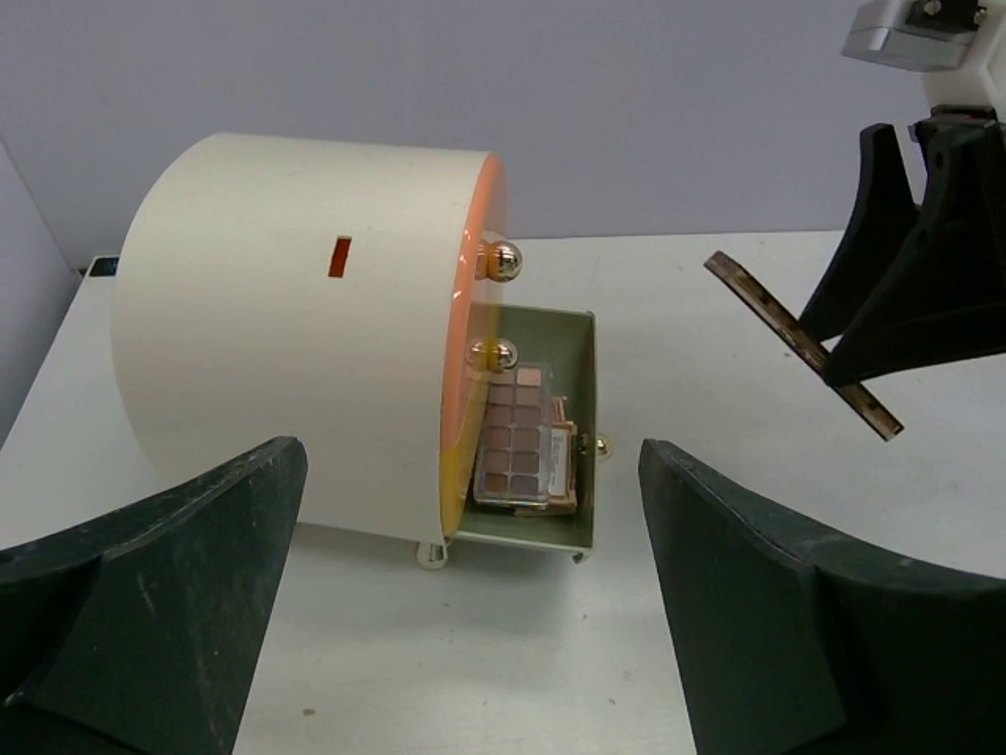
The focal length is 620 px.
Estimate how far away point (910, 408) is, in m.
0.577
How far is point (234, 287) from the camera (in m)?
0.287
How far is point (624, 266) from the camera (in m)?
0.706
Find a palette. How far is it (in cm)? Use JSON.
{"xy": [514, 463], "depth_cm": 43.8}
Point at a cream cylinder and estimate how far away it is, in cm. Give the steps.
Position in the image: (305, 298)
Edge pixels: (113, 307), (471, 349)
Apparent size = sqrt((471 - 113)^2 + (349 - 307)^2) = 360 px
Physical size ≈ 17.0 cm
Distance = focal length * physical size / apparent size = 620 * 17.0 / 360 = 29.3 cm
